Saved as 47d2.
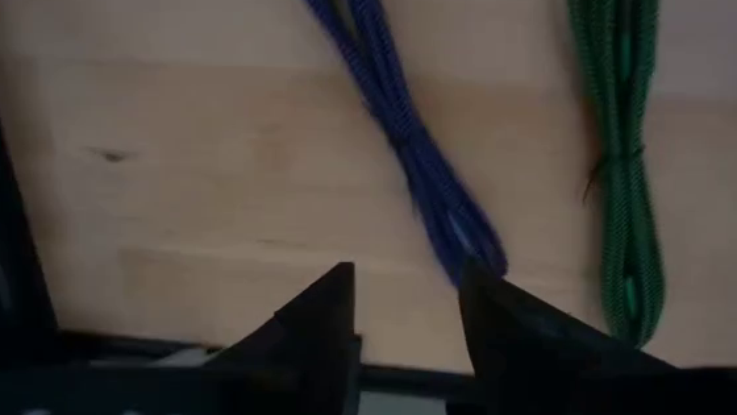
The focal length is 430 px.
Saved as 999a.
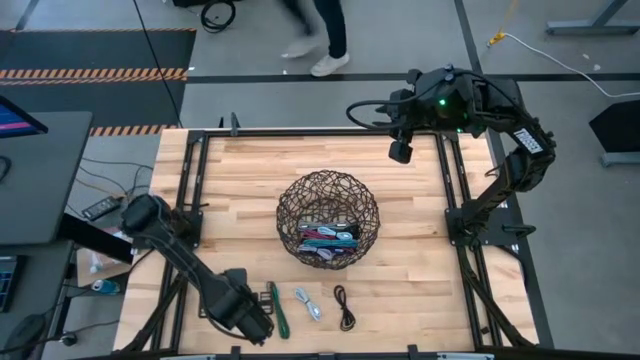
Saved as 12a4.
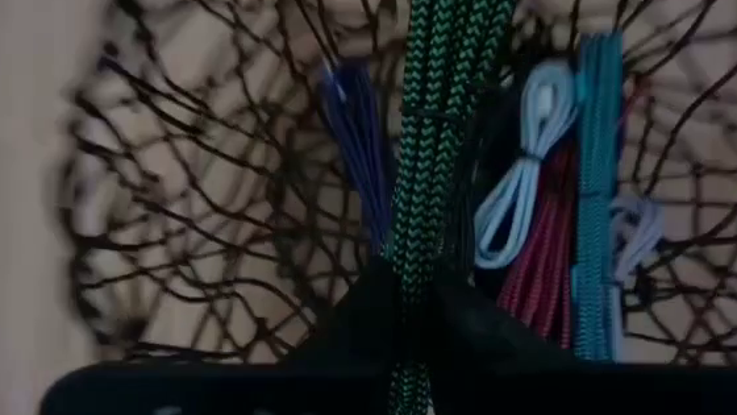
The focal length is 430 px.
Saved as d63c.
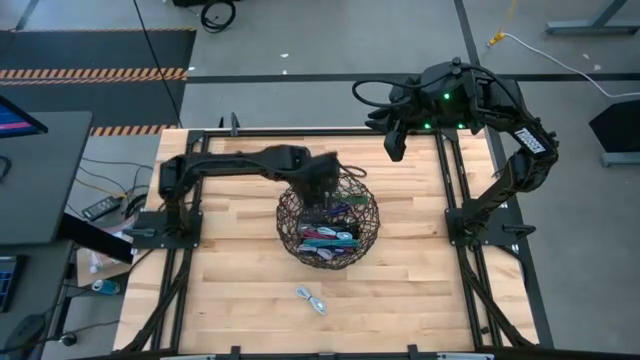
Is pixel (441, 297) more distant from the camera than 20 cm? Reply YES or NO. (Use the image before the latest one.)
NO

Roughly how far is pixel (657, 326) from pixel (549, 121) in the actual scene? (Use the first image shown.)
11 cm

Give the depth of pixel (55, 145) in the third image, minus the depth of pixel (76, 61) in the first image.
5 cm

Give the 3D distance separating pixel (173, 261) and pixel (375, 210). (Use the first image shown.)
12 cm

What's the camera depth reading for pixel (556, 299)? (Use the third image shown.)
20 cm

